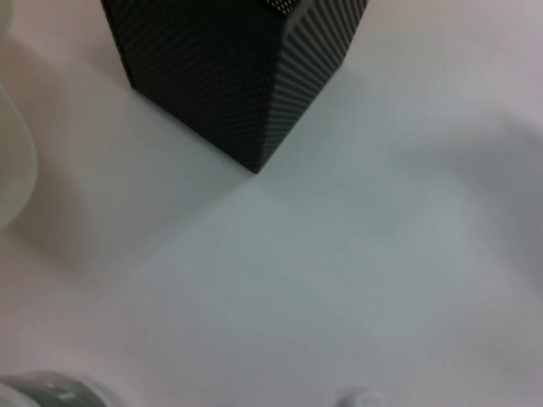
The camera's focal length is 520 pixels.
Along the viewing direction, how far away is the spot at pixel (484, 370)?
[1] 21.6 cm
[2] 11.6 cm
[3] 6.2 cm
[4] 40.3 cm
[1]

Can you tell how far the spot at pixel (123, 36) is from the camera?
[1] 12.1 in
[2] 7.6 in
[2]

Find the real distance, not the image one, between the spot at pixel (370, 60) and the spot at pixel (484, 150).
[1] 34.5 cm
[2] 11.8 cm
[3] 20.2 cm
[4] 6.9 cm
[4]

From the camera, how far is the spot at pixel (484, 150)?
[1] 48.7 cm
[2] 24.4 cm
[2]

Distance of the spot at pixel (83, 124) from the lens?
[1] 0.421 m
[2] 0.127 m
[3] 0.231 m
[3]

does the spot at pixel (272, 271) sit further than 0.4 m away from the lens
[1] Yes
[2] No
[2]

